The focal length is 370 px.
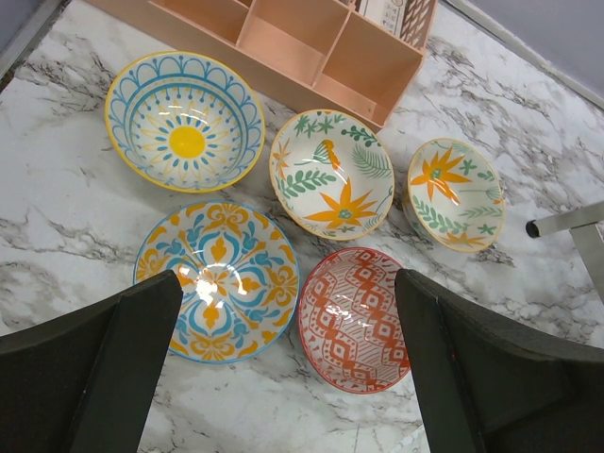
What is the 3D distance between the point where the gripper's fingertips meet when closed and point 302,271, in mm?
207

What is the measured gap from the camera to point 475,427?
0.082 meters

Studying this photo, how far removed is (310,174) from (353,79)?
0.124 meters

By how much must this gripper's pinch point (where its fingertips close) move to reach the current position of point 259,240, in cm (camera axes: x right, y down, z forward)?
(-3.2, -1.1, 16.2)

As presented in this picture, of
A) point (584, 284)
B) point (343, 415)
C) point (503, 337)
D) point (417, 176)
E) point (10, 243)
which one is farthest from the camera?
point (584, 284)

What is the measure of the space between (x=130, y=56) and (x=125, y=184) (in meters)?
0.128

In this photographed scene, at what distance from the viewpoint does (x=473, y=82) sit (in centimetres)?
50.2

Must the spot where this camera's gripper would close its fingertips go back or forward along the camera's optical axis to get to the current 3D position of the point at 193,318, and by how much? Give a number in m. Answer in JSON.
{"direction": "forward", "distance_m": 0.151}

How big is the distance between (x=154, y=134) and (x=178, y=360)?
0.193 meters

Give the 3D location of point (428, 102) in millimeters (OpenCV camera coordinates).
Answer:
(155, -163, 464)

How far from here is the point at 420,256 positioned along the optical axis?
40.6cm

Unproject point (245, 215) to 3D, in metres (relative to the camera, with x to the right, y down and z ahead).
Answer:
(-0.048, -0.013, 0.296)

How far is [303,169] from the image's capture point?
368 mm

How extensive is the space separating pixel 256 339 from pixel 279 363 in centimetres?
6.1

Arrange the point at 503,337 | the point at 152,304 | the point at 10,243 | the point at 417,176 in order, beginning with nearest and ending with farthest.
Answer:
1. the point at 503,337
2. the point at 152,304
3. the point at 10,243
4. the point at 417,176

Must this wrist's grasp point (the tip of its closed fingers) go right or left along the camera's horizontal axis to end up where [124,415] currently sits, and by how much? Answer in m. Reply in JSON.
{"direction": "left", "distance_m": 0.044}

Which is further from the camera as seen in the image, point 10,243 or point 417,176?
point 417,176

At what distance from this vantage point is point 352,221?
1.153 feet

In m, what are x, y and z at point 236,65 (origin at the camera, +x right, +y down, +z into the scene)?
(-0.067, -0.160, 0.356)

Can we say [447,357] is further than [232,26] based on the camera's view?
No

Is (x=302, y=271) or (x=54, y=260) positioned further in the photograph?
(x=302, y=271)

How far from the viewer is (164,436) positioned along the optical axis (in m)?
0.285

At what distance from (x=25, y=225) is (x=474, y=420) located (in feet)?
1.083

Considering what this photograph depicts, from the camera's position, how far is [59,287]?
0.284m

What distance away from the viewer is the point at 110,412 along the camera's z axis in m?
0.096

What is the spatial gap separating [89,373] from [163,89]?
0.944 feet

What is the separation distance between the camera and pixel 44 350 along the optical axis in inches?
2.85
